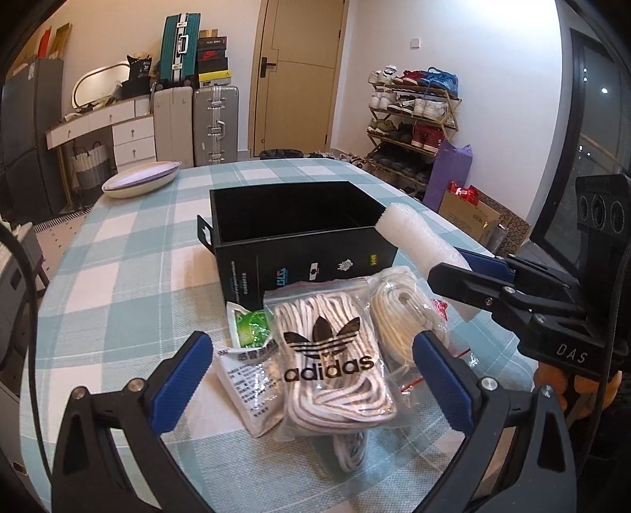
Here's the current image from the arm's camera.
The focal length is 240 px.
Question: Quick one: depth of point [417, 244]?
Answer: 142 millimetres.

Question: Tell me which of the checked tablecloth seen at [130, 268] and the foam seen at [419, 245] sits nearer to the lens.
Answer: The foam.

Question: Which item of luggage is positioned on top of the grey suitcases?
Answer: The dark green suitcase.

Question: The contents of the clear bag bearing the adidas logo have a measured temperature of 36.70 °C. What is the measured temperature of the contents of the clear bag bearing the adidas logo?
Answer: The measured temperature of the contents is 36.70 °C.

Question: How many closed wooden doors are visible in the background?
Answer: There is one closed wooden door visible in the background.

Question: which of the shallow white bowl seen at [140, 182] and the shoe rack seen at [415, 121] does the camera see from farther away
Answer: The shoe rack.

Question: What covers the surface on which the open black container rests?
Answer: The surface is covered with a blue and white checked tablecloth.

